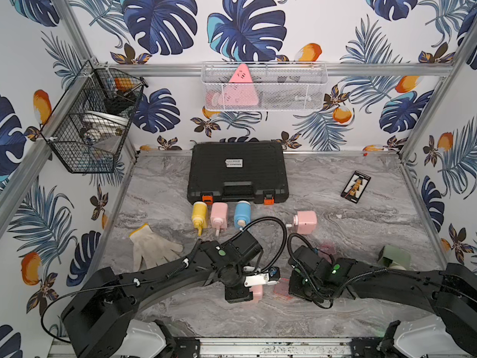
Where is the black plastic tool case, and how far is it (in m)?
(225, 169), 1.088 m
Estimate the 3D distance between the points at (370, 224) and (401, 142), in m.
0.461
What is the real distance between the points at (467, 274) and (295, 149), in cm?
88.1
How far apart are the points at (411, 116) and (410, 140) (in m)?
0.105
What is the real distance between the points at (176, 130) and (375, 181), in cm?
84.4
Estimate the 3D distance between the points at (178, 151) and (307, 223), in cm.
69.1
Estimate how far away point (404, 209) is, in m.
1.061
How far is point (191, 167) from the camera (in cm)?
111.1
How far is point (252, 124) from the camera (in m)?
1.172
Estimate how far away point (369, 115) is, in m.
1.127
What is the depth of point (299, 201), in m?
1.088
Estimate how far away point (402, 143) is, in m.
1.251
